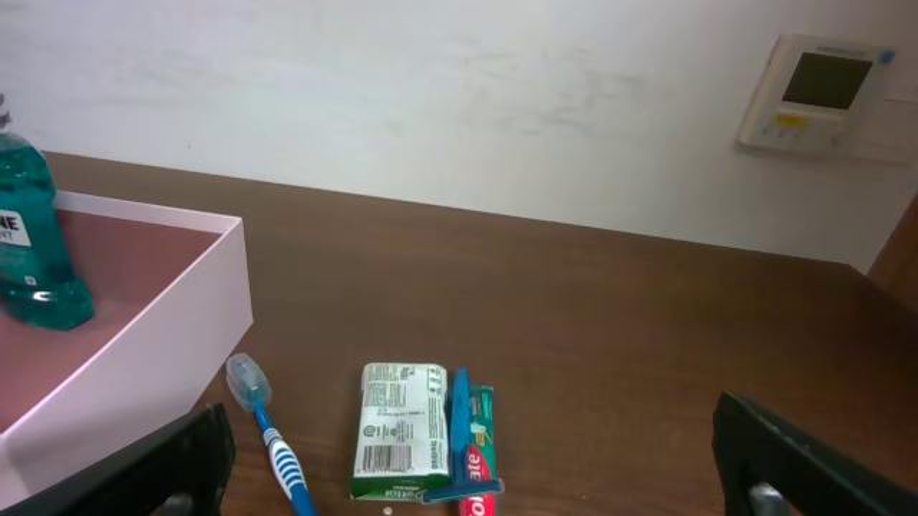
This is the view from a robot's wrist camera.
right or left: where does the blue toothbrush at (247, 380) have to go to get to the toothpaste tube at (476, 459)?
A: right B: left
A
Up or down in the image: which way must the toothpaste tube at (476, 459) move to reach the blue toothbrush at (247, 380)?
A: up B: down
A
